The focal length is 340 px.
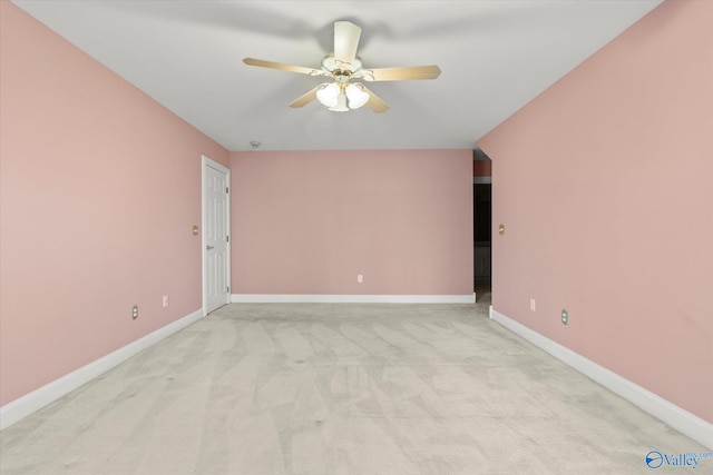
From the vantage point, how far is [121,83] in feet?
9.78

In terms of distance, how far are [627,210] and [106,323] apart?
4.03 meters

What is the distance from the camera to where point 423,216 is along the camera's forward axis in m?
5.52

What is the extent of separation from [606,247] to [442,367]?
153 cm

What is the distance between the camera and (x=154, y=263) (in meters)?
3.47

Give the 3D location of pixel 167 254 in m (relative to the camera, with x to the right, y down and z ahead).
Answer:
(-2.10, 0.19, 3.73)

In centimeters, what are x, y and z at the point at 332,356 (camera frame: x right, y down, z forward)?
(-22, 107, 302)

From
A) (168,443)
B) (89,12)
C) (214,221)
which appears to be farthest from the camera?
(214,221)

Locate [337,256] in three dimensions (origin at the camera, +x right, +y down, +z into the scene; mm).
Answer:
(-323, 314, 5562)

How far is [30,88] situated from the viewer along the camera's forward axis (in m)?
2.13

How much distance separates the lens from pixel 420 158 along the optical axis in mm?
5520

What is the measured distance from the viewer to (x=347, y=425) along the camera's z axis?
1.93 meters

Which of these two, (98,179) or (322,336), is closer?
(98,179)

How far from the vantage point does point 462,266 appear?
5.47 m

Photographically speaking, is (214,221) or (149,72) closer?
(149,72)

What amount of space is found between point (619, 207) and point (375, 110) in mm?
2025

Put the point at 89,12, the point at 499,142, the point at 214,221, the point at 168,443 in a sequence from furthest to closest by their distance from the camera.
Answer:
the point at 214,221, the point at 499,142, the point at 89,12, the point at 168,443

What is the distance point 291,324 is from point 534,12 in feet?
12.3

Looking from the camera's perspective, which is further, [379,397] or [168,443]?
[379,397]

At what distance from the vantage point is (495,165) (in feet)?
14.3

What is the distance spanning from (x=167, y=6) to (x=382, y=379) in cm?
288

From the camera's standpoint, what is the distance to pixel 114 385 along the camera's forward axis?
8.09 ft

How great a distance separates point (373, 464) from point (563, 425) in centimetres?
115
